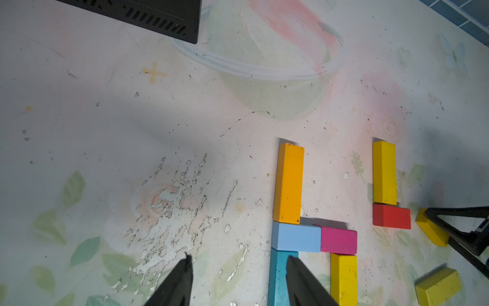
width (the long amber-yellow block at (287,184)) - 3.2 centimeters
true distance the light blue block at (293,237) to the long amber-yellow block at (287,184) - 5.7 centimeters
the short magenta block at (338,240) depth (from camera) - 21.8 centimeters
